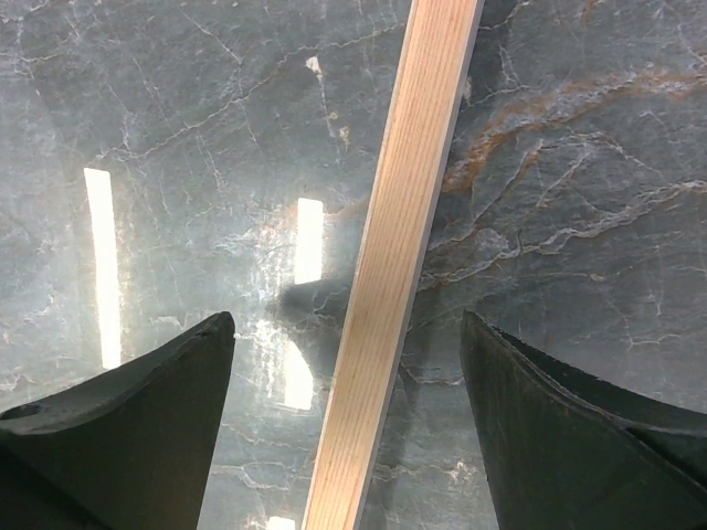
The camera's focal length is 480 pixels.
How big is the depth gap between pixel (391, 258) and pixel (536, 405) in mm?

45 mm

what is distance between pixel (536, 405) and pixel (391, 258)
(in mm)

58 mm

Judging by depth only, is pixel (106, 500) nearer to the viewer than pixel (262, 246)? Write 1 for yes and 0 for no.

1

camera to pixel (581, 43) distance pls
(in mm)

135 mm

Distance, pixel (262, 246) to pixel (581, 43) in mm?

118 mm

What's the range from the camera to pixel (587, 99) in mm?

137 mm

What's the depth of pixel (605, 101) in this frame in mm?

136 mm

